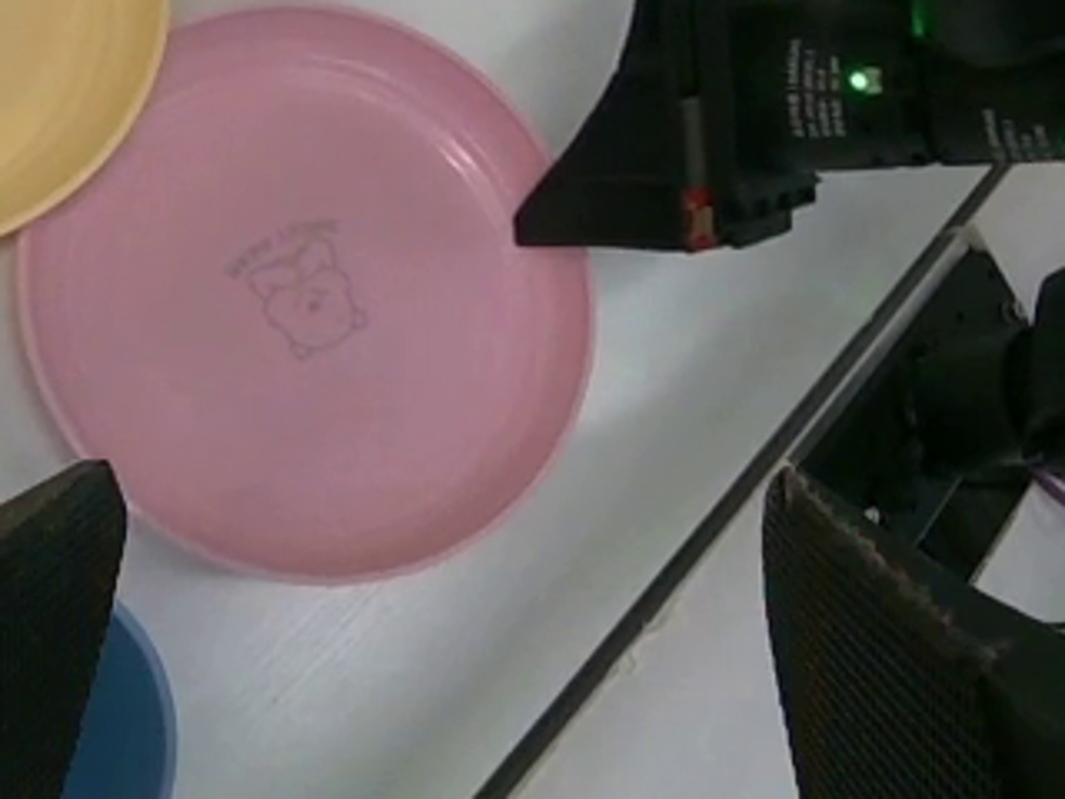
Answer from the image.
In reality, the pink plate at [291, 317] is 18.9 cm wide.
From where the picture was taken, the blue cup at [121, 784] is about 28.9 cm away.
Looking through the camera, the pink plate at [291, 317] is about 45.7 cm away.
